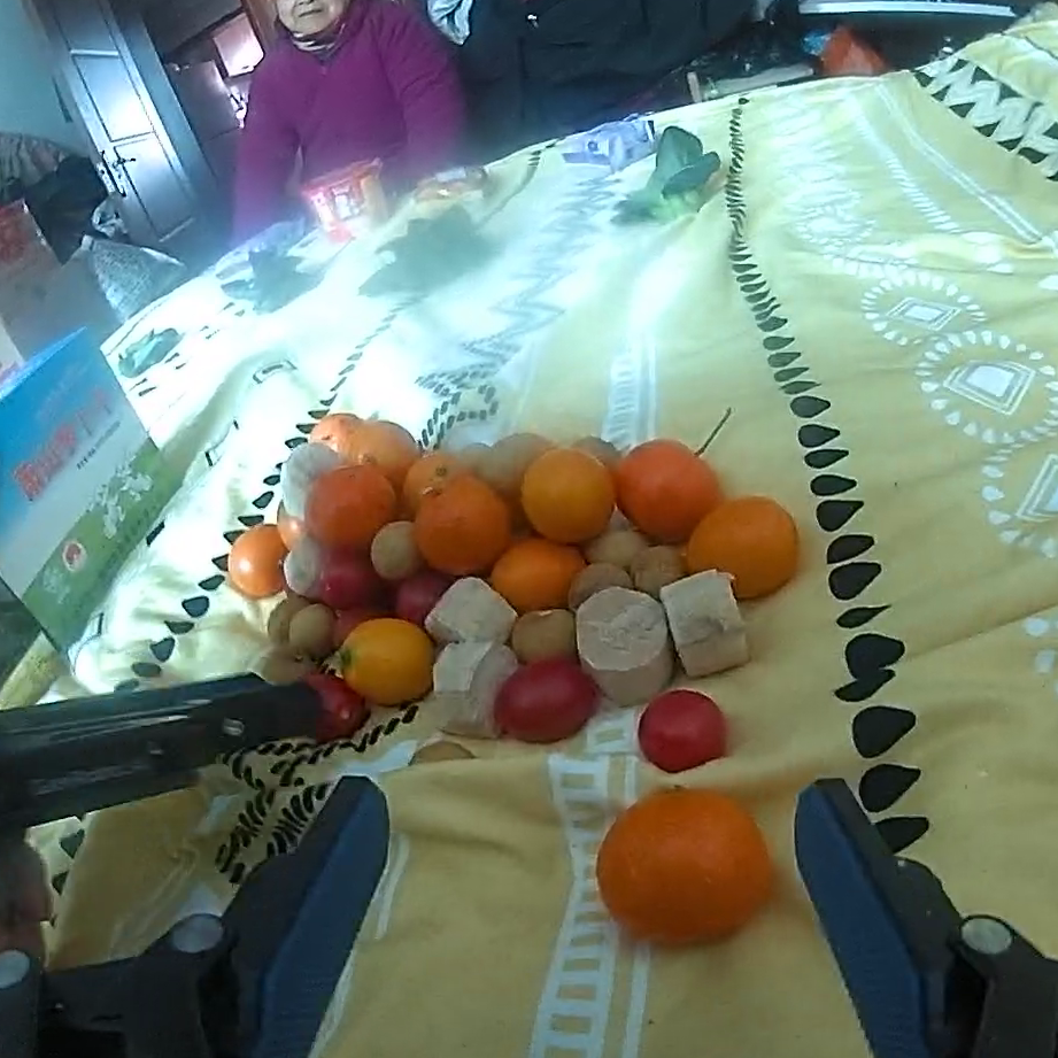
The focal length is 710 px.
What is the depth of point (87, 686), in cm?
31.1
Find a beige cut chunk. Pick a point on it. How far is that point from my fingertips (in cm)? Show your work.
Where the fingertips would meet: at (585, 817), depth: about 12.9 cm
Beige cut chunk: at (703, 614), depth: about 21.5 cm
Ahead = object depth - fingertip depth = 21.5 - 12.9 = 8.6 cm
Right of the fingertips: about 3.7 cm
Down from the fingertips: about -3.9 cm
Straight-line distance = sqrt(ahead^2 + right^2 + down^2) = sqrt(8.6^2 + 3.7^2 + (-3.9)^2) = 10.1 cm
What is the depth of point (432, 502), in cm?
26.2
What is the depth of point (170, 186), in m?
1.901
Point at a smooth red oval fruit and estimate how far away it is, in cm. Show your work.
Position in the image: (684, 727)
Edge pixels: (639, 731), (726, 731)
Apparent size = 726 - 639 = 87 px
Actual size: about 2.5 cm
Depth = focal length * actual size / apparent size = 710 * 2.5 / 87 = 20.4 cm
